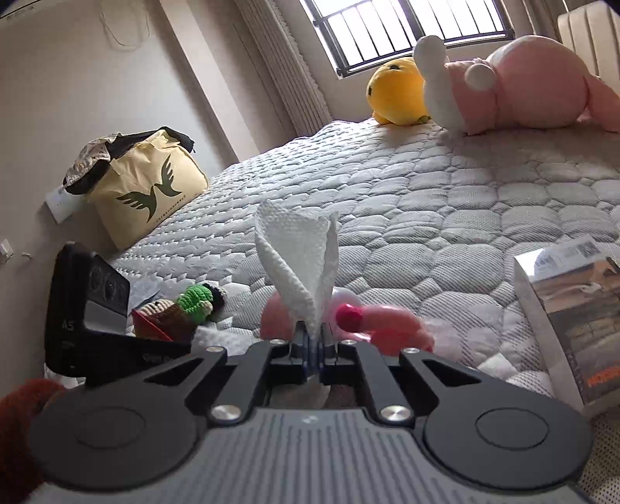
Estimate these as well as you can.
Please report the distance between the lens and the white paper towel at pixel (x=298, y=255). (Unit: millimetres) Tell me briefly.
The white paper towel at pixel (x=298, y=255) sits 148 millimetres from the camera.
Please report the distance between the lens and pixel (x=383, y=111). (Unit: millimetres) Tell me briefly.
Pixel (x=383, y=111) sits 760 millimetres from the camera.
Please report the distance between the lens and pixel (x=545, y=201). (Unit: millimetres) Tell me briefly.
Pixel (x=545, y=201) sits 247 millimetres from the camera.
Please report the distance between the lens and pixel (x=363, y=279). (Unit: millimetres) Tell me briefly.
Pixel (x=363, y=279) sits 287 millimetres from the camera.
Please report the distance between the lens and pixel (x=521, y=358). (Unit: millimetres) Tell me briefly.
Pixel (x=521, y=358) sits 145 millimetres from the camera.
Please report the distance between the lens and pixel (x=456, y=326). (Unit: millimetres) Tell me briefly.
Pixel (x=456, y=326) sits 191 millimetres from the camera.
